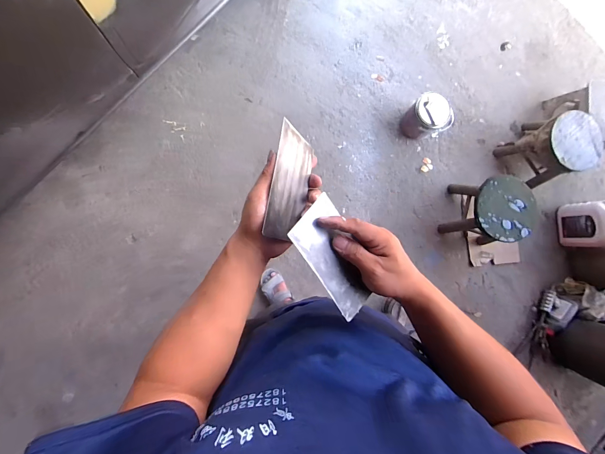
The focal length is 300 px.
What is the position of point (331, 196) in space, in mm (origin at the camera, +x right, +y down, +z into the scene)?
(131, -142, 1380)

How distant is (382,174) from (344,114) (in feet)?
1.103

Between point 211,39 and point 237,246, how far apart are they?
136.9cm

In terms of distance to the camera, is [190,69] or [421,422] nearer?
[421,422]

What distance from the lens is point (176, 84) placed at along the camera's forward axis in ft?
4.395

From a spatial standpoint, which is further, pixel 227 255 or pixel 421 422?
pixel 227 255

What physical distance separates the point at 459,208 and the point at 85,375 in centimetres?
179.2

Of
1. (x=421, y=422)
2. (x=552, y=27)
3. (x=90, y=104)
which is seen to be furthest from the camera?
(x=552, y=27)

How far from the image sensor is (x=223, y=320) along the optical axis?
358 millimetres

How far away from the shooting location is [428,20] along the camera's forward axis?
1518 millimetres

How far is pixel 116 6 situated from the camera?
28.60 inches

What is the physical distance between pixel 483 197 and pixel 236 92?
1148 mm

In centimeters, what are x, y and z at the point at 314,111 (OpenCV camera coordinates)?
(5.8, -53.6, 139.8)

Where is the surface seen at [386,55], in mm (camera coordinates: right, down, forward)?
(409, -836, 1471)

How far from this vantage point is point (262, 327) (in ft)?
1.417

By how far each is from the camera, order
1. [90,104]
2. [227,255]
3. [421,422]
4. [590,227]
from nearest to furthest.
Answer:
[421,422]
[227,255]
[90,104]
[590,227]

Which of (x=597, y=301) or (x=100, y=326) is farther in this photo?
(x=597, y=301)

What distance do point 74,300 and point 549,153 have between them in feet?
6.812

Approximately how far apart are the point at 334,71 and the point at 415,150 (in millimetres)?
538

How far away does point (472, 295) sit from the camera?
1.479m

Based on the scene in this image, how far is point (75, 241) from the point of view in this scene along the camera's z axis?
1238 mm

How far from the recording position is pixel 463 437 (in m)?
0.242

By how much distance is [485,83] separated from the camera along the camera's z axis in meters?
1.531
